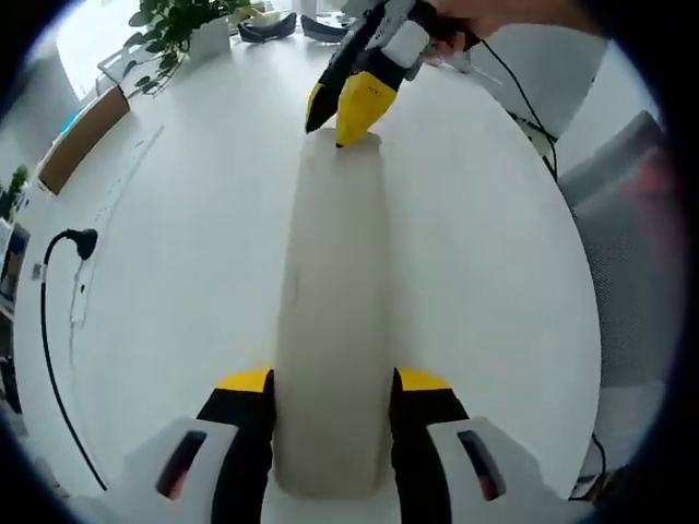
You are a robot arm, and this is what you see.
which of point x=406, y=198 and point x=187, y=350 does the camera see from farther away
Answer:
point x=406, y=198
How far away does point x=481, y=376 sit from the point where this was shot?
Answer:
0.121 meters
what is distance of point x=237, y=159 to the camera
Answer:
0.184 meters
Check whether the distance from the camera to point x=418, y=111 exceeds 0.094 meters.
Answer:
yes
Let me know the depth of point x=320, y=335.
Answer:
0.101 meters
